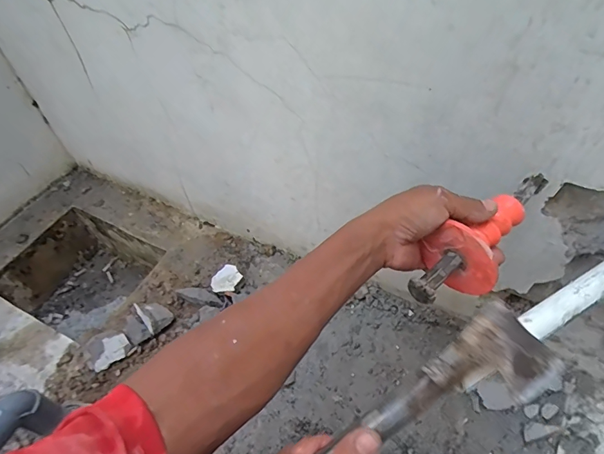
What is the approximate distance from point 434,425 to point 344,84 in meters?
0.49

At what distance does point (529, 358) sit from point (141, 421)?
0.875 ft

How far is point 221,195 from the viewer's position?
0.80 metres

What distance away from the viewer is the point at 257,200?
73.7cm

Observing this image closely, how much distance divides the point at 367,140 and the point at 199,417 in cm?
35.4

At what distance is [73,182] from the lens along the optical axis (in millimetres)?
1021

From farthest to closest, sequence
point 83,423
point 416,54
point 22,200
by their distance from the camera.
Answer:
point 22,200
point 416,54
point 83,423

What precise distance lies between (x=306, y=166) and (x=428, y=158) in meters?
0.19

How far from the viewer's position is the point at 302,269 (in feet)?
1.14

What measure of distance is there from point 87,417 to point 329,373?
453mm

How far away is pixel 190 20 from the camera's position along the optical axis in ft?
1.67

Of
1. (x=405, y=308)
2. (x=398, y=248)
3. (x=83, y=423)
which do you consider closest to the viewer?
(x=83, y=423)

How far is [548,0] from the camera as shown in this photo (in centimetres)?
31.4

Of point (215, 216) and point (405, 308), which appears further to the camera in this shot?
point (215, 216)

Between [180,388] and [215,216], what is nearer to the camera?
[180,388]

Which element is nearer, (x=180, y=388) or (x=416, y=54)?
(x=180, y=388)

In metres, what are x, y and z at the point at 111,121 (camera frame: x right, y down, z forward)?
(-0.430, -0.238, 0.925)

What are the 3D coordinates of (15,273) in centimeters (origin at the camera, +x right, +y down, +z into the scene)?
(-63.7, 10.4, 91.2)

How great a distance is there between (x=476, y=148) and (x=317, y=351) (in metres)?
0.41

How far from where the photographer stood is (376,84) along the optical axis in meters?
0.44

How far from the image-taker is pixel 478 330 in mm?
302

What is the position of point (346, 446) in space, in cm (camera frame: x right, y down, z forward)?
(3.2, 15.6, 29.1)

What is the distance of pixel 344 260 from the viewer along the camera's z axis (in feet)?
1.14
